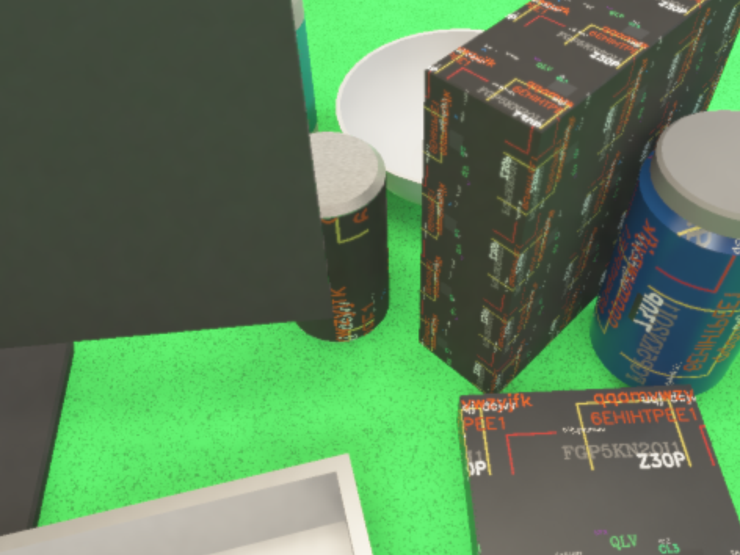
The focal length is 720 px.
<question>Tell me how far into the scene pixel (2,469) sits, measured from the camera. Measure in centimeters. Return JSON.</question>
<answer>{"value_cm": 40.2}</answer>
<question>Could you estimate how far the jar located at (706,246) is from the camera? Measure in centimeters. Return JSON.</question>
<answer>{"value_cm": 32.4}</answer>
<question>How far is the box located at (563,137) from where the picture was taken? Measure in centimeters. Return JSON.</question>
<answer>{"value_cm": 28.6}</answer>
